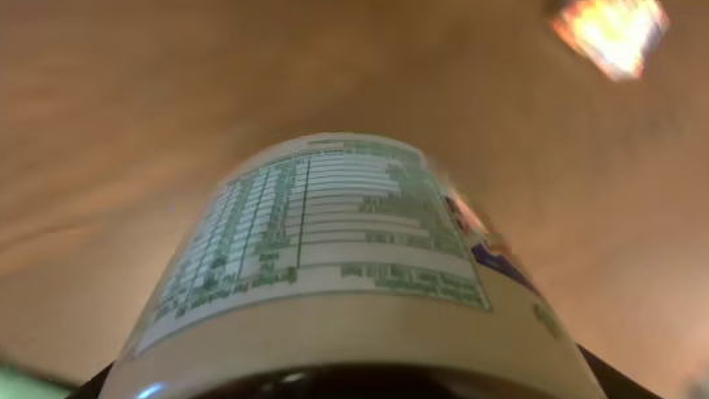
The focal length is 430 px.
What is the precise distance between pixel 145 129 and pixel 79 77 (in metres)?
0.051

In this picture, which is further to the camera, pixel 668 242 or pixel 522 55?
pixel 668 242

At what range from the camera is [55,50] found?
0.260 meters

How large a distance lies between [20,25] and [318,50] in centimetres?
18.8

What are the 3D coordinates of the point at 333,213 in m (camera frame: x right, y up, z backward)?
(-0.004, -0.002, -0.074)

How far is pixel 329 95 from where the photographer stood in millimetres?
310

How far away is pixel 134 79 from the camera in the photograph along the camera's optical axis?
275 millimetres

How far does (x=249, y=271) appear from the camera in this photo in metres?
0.066

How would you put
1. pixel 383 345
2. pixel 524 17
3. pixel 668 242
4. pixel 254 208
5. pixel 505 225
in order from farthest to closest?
pixel 668 242
pixel 505 225
pixel 524 17
pixel 254 208
pixel 383 345

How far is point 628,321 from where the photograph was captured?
1.407 feet

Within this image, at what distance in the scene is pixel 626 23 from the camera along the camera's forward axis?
347mm

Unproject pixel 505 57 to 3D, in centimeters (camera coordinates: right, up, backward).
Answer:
(12.0, 11.2, -34.0)

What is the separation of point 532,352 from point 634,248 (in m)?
0.427

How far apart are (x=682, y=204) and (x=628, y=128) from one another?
0.341ft

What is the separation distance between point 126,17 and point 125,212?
0.129 meters

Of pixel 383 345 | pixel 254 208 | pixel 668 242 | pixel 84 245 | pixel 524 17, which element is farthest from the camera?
pixel 668 242

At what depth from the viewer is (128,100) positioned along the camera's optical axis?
277 millimetres

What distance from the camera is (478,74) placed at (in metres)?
0.336

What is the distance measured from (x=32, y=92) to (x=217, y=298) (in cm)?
28.3

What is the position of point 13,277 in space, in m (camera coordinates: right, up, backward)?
(-0.231, -0.053, -0.280)

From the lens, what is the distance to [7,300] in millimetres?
282

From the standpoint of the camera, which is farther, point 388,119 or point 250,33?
point 388,119

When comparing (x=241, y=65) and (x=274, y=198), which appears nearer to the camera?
(x=274, y=198)
